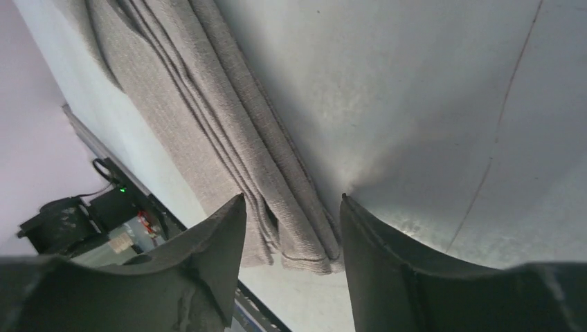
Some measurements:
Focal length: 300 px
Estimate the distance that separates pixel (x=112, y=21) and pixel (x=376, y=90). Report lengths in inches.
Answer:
7.9 inches.
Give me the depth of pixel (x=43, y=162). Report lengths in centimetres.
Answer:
67.8 centimetres.
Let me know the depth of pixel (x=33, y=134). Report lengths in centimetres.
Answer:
63.7 centimetres.
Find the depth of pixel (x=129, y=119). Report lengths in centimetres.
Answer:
34.3 centimetres.
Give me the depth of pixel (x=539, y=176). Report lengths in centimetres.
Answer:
8.7 centimetres.
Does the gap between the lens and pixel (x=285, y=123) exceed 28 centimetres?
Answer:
No.
